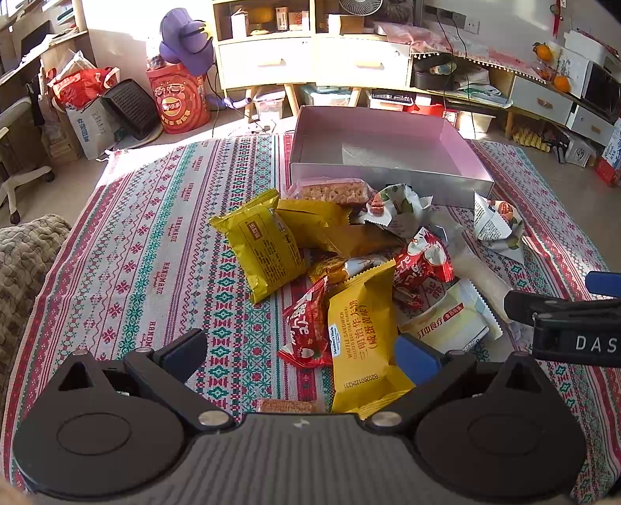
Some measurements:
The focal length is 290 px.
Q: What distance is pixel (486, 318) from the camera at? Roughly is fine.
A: About 21 centimetres.
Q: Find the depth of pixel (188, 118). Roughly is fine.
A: About 116 centimetres.
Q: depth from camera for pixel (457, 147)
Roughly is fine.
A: About 39 centimetres.
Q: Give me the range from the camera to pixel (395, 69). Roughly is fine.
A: About 99 centimetres.
